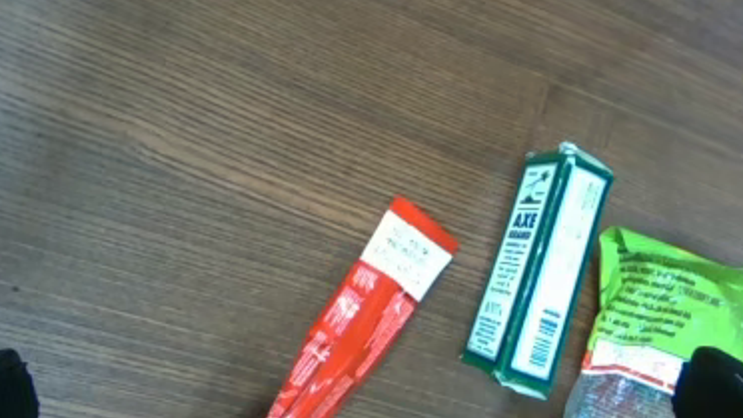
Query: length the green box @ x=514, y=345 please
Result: 9.7 centimetres
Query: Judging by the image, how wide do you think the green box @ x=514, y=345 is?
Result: 3.5 centimetres
